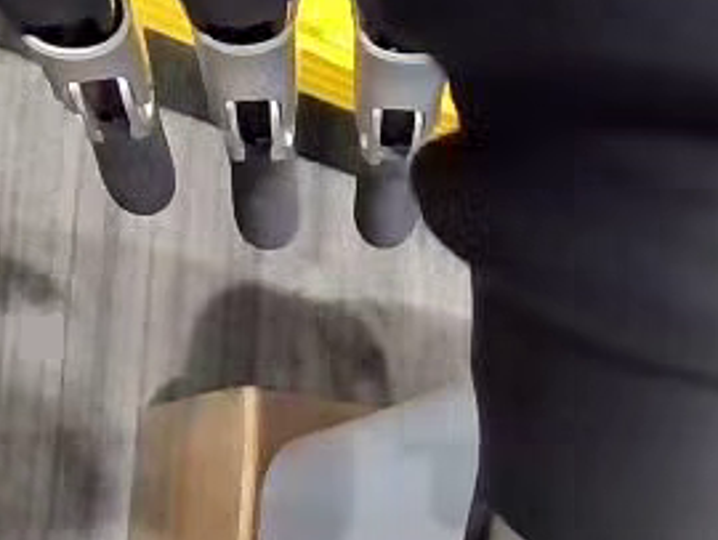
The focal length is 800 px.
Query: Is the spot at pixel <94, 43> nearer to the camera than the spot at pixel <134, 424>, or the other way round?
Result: the spot at pixel <94, 43>
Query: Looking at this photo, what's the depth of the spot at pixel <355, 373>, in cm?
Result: 71.6 centimetres
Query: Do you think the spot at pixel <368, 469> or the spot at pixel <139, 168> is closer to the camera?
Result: the spot at pixel <139, 168>
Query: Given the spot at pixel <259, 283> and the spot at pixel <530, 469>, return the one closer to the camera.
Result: the spot at pixel <530, 469>
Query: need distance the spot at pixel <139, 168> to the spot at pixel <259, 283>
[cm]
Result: 50.7 centimetres
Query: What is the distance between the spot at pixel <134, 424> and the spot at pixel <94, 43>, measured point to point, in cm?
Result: 50.7 centimetres
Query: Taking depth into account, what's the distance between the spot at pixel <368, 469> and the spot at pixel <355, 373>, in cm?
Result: 27.2 centimetres
